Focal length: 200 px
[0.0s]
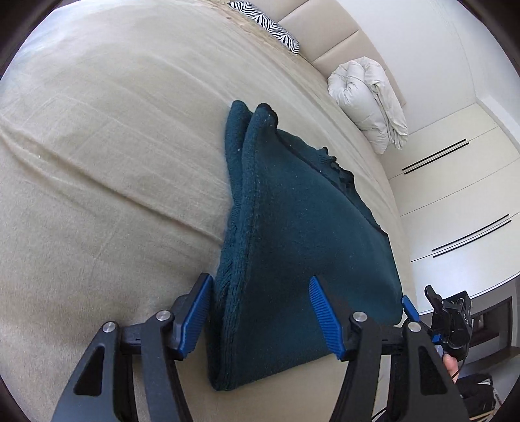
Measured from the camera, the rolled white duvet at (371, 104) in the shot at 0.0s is ninety-seven centimetres away.
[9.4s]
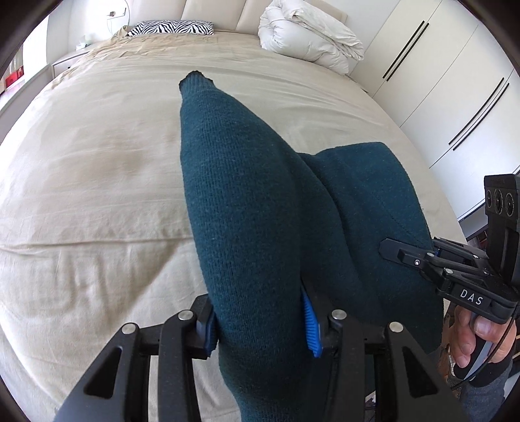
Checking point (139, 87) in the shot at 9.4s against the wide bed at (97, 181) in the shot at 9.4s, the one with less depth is the wide bed at (97, 181) in the shot at 9.4s.
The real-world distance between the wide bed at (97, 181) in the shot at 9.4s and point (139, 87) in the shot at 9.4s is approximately thirty-one centimetres.
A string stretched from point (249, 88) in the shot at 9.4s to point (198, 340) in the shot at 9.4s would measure fifty-seven centimetres.
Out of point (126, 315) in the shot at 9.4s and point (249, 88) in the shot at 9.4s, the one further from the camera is point (249, 88) in the shot at 9.4s.
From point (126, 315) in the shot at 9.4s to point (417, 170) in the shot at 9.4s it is ninety-seven centimetres.
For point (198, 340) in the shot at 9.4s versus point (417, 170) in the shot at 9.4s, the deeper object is point (417, 170) in the shot at 9.4s.
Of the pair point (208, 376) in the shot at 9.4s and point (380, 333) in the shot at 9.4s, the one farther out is point (208, 376) in the shot at 9.4s.
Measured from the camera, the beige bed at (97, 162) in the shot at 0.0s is eight centimetres away.
